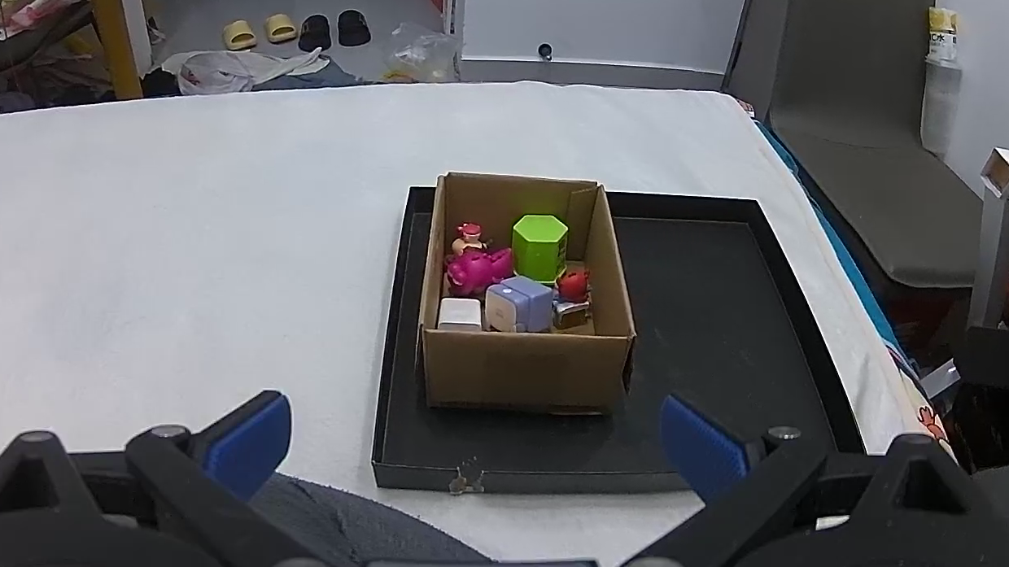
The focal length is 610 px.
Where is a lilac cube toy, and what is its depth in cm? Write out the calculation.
Position in the image: (517, 303)
Edges: (485, 304), (552, 304)
Apparent span = 552 - 485 = 67 px
Actual span: about 5.7 cm
Depth = focal length * actual span / apparent span = 610 * 5.7 / 67 = 51.9 cm
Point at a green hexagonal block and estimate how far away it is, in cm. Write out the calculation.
Position in the image: (535, 237)
Edges: (512, 247), (565, 251)
Apparent span = sqrt((565 - 512)^2 + (251 - 247)^2) = 53 px
Actual span: about 4.9 cm
Depth = focal length * actual span / apparent span = 610 * 4.9 / 53 = 56.4 cm
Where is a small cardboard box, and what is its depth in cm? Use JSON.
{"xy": [572, 369], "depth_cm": 43.5}
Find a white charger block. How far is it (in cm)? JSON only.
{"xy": [459, 314], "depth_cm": 52.2}
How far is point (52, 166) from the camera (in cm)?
72.1
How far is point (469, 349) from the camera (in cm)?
42.8
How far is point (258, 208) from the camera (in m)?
0.670
